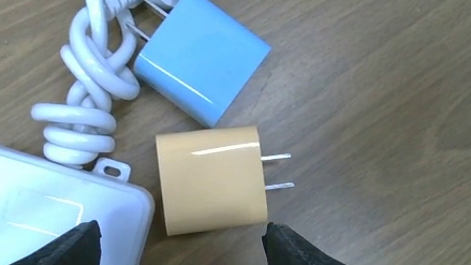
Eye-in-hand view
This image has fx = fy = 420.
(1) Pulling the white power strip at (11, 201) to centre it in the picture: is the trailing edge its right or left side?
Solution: left
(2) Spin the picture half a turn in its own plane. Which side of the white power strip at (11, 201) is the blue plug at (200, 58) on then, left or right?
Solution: left
